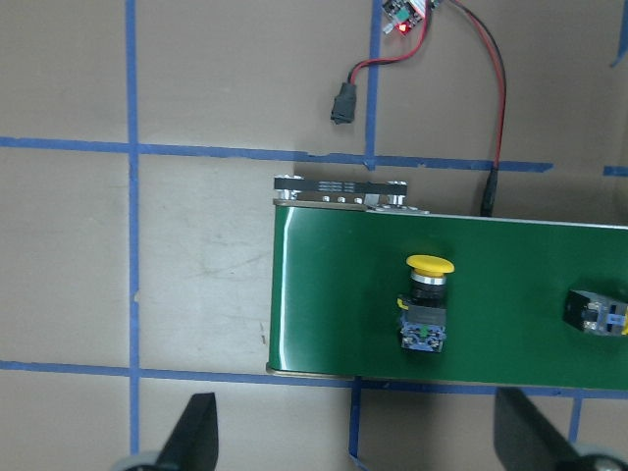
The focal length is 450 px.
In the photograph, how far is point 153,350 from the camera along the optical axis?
0.488 meters

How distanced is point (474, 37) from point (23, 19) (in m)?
0.443

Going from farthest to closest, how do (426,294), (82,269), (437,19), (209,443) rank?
1. (82,269)
2. (437,19)
3. (426,294)
4. (209,443)

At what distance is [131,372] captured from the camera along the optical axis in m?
0.491

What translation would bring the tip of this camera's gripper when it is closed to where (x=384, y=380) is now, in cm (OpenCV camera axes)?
(6.0, 9.6, 32.9)

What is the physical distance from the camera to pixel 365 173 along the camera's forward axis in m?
0.462

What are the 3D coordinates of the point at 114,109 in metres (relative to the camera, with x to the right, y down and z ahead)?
(-0.202, -0.128, 0.455)

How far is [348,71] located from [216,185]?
0.575 ft

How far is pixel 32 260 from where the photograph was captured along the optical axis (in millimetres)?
476

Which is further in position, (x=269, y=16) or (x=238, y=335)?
(x=238, y=335)

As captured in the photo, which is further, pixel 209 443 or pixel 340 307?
pixel 340 307

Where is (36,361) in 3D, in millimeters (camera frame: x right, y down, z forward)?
(-302, 134, 490)

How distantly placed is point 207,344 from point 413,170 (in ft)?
0.930

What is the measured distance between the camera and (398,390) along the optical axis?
490mm

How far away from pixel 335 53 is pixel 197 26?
13.7 centimetres

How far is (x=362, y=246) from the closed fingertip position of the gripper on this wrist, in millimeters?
244

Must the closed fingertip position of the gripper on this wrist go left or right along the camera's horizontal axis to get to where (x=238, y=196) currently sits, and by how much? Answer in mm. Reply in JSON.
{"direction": "left", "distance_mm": 92}

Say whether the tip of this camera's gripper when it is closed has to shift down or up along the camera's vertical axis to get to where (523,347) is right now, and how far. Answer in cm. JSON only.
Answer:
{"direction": "down", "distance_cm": 4.2}

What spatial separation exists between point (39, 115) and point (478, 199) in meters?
0.452

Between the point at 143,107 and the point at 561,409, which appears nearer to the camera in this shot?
the point at 143,107

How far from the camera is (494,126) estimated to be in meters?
0.455

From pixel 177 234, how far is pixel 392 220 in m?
0.224

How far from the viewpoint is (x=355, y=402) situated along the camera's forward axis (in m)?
0.493

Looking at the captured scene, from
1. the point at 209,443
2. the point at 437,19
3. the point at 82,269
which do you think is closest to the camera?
the point at 209,443

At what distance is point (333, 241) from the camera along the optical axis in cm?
39.7

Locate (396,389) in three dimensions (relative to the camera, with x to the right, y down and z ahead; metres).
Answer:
(0.086, 0.163, 0.490)

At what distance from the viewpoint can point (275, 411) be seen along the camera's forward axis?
0.495 meters
